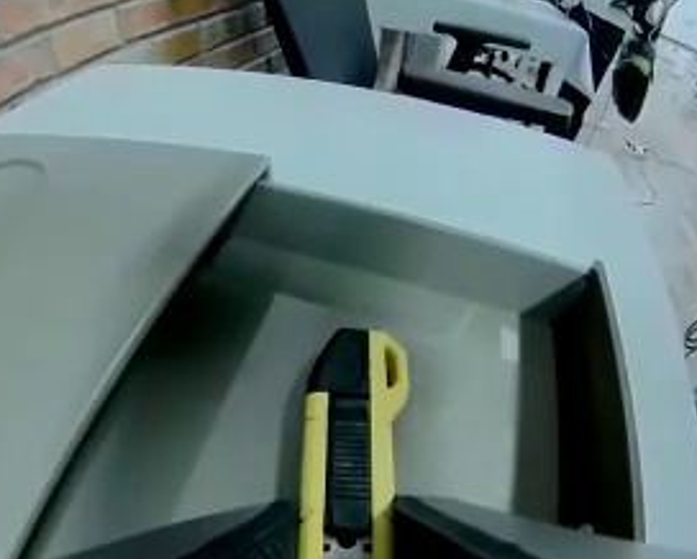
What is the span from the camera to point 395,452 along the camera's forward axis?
118mm

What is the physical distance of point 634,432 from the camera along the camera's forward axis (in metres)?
0.091

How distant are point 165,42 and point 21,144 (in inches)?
18.39

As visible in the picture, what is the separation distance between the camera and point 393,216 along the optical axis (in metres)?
0.150

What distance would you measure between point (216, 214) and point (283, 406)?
69 millimetres

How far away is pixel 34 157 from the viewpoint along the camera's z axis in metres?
0.152

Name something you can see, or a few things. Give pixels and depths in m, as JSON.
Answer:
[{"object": "utility knife", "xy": [352, 432], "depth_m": 0.106}, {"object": "box", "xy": [616, 393], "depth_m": 0.103}]

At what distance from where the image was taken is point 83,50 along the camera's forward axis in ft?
1.259

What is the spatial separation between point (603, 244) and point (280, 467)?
0.711 feet

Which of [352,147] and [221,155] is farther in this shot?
[352,147]

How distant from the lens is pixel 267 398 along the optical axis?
0.127 meters

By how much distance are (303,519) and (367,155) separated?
22.1 cm

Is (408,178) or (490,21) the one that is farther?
(490,21)

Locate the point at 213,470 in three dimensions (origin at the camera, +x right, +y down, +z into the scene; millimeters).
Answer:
(-42, 59, 108)

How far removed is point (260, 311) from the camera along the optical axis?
15.3 cm

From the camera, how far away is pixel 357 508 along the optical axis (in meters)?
0.094

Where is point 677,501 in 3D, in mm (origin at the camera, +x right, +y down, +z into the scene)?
(126, 81, 107)
